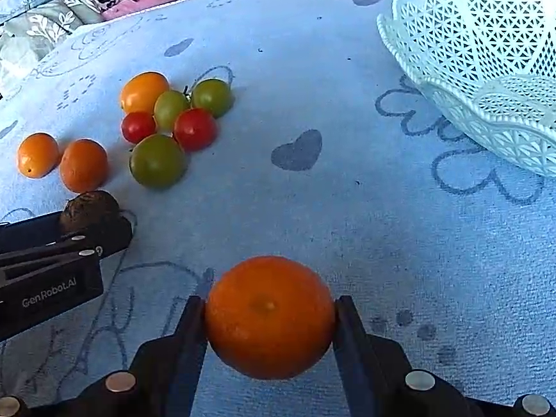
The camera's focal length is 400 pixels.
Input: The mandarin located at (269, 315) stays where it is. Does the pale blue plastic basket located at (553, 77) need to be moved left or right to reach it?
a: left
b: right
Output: a
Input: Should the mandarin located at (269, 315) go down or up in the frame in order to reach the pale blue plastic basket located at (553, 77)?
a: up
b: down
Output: a
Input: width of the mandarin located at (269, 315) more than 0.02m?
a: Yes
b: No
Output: a
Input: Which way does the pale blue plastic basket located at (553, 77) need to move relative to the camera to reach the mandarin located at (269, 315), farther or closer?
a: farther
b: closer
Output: b
